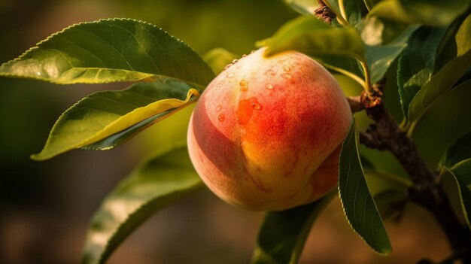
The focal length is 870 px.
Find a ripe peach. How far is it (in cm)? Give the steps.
Position in the image: (269, 131)
Edges: (212, 189), (328, 72)
Apparent size = √((328 − 212)² + (189 − 72)²) = 165 px
Real size ≈ 6.8 cm
Depth = focal length × real size ÷ apparent size = 870 × 6.8 ÷ 165 = 35.9 cm
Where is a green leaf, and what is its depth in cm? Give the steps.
Position in the image: (116, 114)
Edges: (31, 156), (200, 87)
Apparent size = √((200 − 31)² + (156 − 87)²) = 183 px
Real size ≈ 7.7 cm
Depth = focal length × real size ÷ apparent size = 870 × 7.7 ÷ 183 = 36.6 cm
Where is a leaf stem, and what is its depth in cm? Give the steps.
Position in the image: (390, 177)
Edges: (365, 171), (412, 184)
Apparent size = √((412 − 365)² + (184 − 171)²) = 49 px
Real size ≈ 2.5 cm
Depth = focal length × real size ÷ apparent size = 870 × 2.5 ÷ 49 = 44.4 cm
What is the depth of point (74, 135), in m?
0.352
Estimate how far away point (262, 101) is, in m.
0.355
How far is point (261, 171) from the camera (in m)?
0.359
